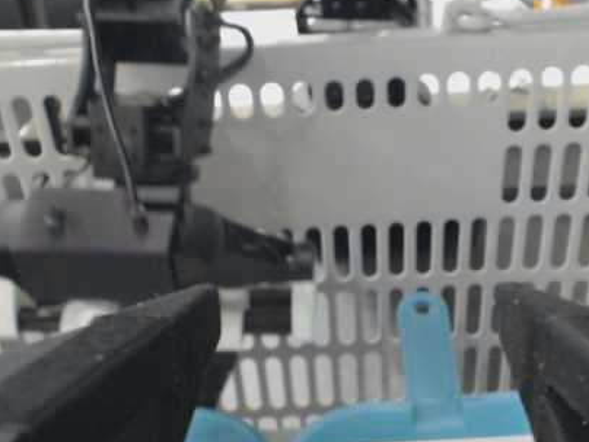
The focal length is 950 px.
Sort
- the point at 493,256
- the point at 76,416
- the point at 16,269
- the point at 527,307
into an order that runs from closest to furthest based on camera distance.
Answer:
the point at 76,416 → the point at 527,307 → the point at 16,269 → the point at 493,256

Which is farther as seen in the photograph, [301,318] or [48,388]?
[301,318]

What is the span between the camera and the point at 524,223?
0.47m

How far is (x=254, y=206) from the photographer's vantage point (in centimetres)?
47.1

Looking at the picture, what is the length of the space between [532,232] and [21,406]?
43.7 centimetres

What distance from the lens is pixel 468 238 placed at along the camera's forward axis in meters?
0.48

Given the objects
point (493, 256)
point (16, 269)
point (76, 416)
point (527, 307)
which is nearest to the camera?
point (76, 416)

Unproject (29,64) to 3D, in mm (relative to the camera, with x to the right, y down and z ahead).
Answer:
(-122, -72, 448)

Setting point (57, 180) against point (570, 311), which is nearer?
point (570, 311)

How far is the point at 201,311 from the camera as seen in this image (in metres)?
0.14

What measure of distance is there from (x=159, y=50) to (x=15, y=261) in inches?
3.96

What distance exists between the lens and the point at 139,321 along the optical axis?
12.7cm

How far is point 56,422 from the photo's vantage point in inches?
3.64

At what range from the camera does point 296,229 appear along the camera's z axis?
0.47 meters

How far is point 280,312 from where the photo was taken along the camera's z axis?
0.39 metres

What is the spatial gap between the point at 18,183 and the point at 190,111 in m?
0.15

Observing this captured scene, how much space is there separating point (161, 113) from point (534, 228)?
229mm

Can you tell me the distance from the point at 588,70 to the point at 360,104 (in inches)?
4.48

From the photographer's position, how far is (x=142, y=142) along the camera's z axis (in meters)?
0.36

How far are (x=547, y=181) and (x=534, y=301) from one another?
35.4 cm

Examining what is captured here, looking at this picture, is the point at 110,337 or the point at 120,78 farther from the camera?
the point at 120,78

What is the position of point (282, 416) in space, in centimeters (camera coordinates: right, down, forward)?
(-0.7, 10.4, 50.1)

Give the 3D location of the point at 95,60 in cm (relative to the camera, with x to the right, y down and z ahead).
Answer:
(-7.6, -6.1, 37.1)
